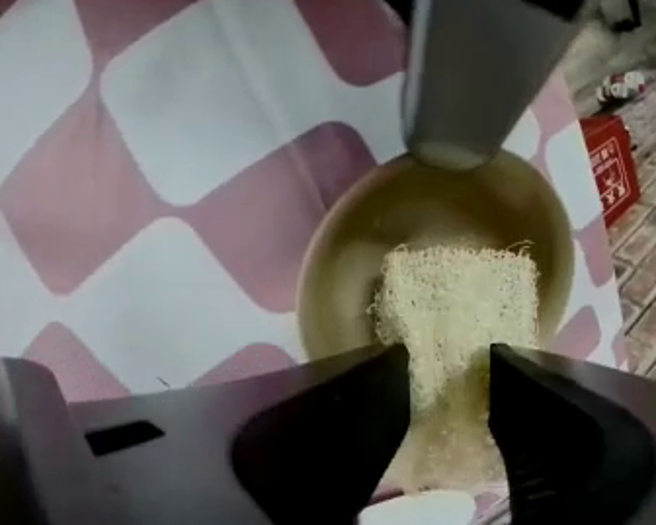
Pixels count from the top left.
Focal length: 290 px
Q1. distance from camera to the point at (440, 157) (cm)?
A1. ~6.8 centimeters

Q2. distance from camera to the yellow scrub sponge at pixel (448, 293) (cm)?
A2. ~11.1 centimeters

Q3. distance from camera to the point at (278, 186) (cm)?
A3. ~13.5 centimeters

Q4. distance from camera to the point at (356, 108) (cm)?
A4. ~12.4 centimeters

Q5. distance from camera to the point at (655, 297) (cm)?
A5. ~26.2 centimeters

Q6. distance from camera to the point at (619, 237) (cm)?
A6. ~37.4 centimeters

